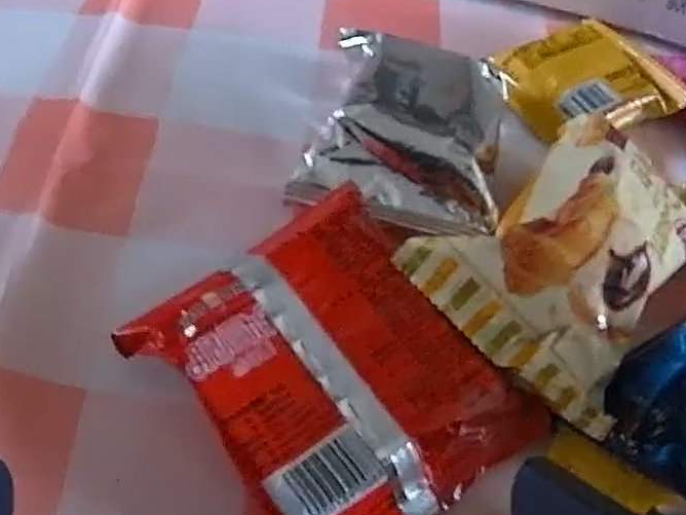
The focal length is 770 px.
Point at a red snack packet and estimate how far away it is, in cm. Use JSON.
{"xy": [354, 409], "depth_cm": 21.1}
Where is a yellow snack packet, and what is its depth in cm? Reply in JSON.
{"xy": [577, 71], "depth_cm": 30.1}
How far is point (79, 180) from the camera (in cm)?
26.9
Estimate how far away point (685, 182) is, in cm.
29.4
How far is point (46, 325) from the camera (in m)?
0.241
